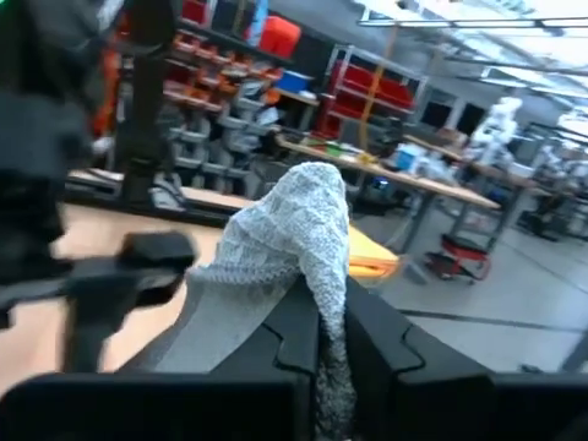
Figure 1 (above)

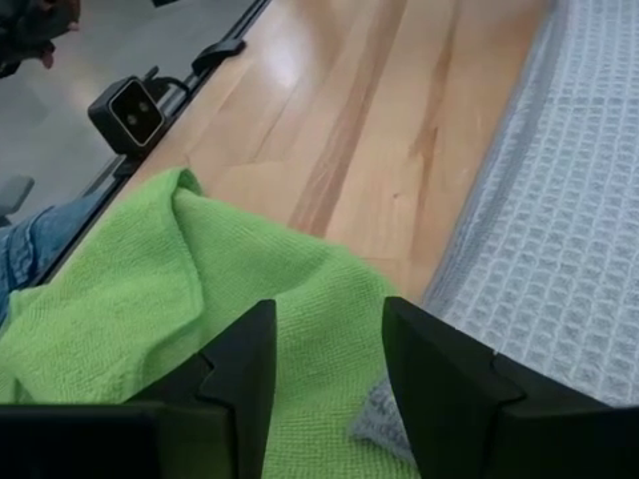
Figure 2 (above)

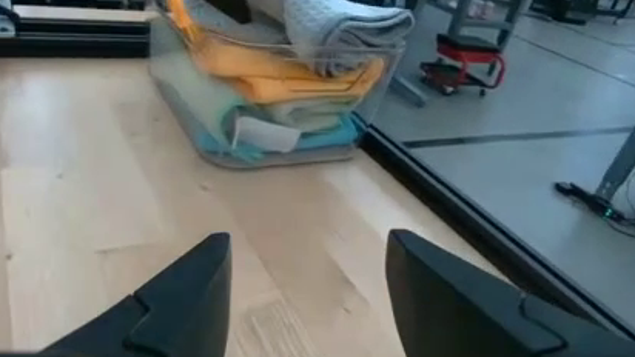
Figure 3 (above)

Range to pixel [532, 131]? Maybe 3.12 m.
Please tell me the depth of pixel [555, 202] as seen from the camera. Approximately 2.41 m.
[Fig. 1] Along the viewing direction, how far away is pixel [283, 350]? 0.06 m from the camera.
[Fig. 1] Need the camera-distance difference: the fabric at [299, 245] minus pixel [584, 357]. Looks like -2.23 m.
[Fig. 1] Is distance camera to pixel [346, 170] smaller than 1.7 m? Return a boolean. false
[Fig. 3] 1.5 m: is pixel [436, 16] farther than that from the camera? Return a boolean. true
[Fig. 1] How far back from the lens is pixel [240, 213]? Its depth is about 0.12 m.
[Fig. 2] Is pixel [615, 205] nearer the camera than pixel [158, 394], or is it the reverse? Pixel [158, 394] is the nearer one.
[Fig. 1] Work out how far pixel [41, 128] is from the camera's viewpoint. The camera is 0.15 m from pixel [41, 128].
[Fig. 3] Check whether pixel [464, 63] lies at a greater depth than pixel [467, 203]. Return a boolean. true
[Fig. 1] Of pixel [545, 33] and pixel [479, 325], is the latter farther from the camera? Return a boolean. false
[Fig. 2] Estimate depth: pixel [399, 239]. About 0.21 m.
